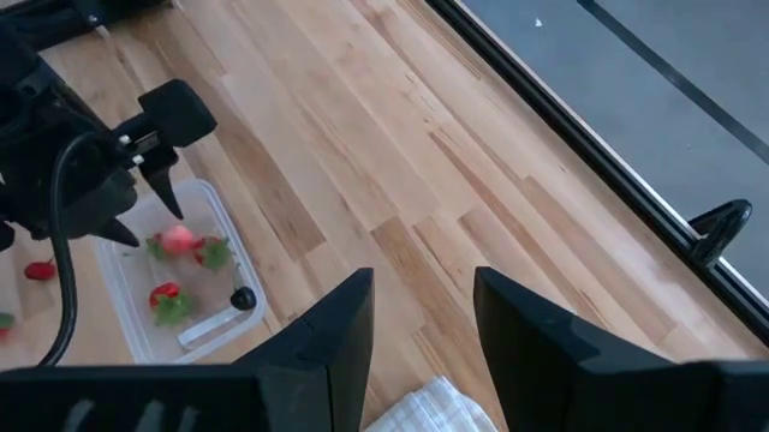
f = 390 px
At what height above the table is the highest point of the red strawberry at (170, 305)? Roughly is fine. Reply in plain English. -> It reaches 3 cm.
